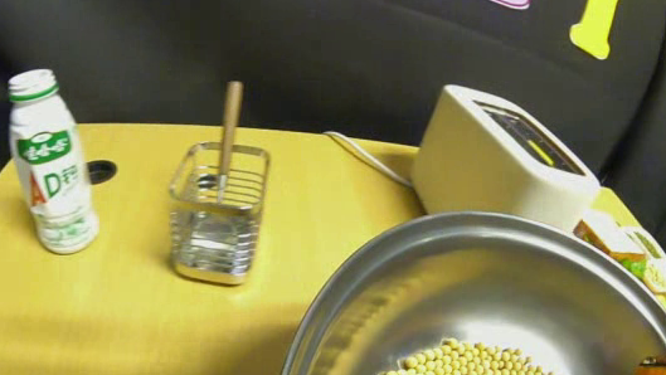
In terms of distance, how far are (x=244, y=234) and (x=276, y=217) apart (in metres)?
0.128

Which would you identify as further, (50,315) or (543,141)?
(543,141)

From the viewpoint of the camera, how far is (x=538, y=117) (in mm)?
823

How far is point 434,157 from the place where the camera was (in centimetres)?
52.4

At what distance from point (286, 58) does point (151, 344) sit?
0.544 metres

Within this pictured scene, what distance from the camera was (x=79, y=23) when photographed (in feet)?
1.594

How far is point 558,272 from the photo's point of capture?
8.99 inches

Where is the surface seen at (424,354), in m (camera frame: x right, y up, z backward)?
(0.057, -0.103, -0.212)

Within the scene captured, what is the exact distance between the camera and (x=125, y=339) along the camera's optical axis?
270 mm

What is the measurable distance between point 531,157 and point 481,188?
73mm

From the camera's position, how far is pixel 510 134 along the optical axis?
1.394 ft

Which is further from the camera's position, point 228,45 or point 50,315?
point 228,45

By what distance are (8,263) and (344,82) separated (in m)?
0.601

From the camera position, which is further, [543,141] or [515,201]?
[543,141]

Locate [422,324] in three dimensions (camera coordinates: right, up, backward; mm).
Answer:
(54, -83, -215)

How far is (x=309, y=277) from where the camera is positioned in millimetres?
389

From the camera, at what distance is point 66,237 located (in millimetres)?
313
